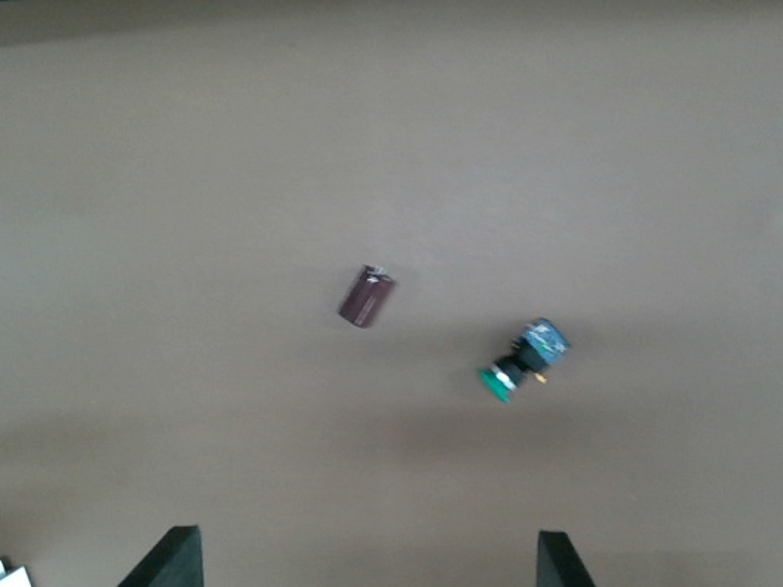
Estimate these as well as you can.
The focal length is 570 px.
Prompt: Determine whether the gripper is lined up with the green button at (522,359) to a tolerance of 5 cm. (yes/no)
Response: No

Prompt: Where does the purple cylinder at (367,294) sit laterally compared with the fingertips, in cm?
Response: Left by 2.5 cm

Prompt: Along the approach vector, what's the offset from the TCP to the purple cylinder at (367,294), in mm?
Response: 351 mm

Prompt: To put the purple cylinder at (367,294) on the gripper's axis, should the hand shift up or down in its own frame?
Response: Up

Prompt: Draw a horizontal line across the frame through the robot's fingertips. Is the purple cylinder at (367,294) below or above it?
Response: Above

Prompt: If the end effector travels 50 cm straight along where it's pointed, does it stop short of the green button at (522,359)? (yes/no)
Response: No

